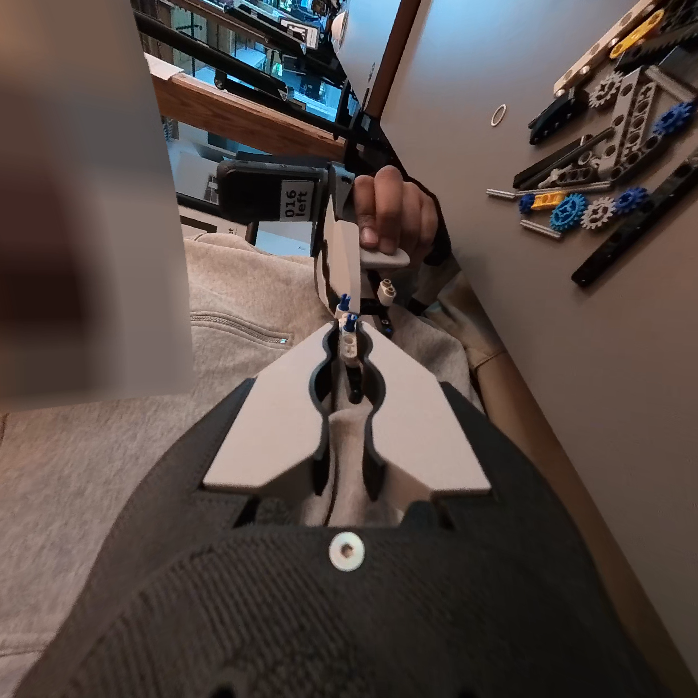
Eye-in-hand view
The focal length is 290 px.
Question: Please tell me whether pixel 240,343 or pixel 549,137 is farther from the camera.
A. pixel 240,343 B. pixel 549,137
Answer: A

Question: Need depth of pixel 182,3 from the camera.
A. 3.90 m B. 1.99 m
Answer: A

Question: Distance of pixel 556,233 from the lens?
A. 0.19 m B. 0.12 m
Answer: A

